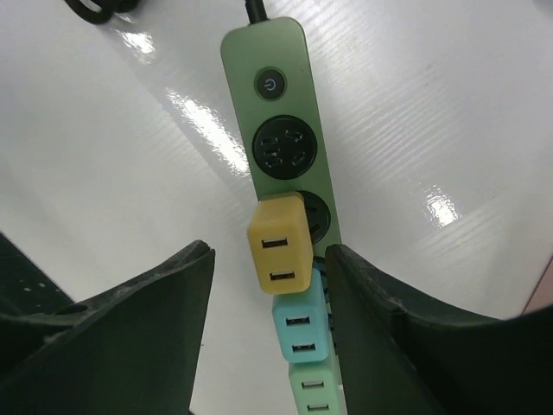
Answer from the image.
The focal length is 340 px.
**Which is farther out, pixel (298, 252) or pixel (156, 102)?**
pixel (156, 102)

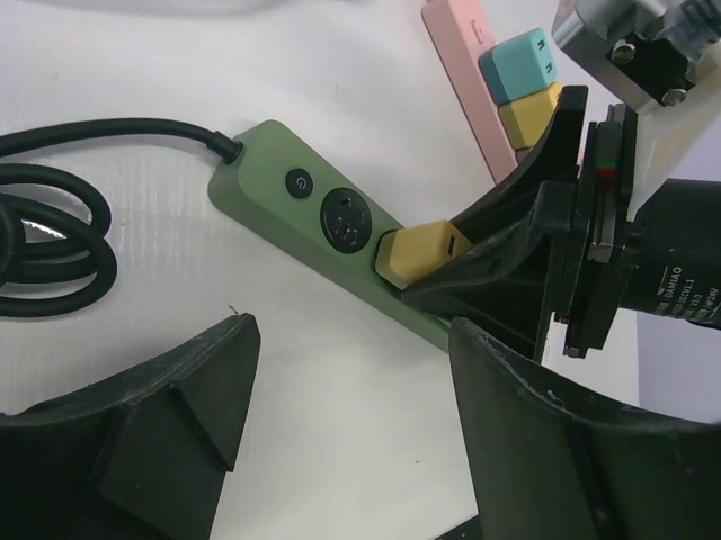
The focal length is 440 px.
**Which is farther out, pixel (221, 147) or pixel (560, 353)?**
pixel (560, 353)

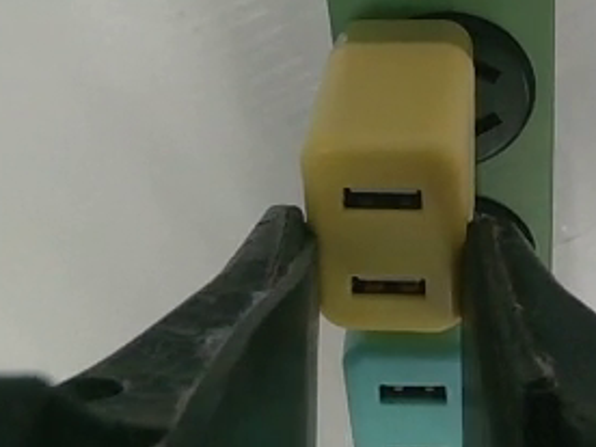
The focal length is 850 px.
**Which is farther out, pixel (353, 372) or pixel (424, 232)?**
pixel (353, 372)

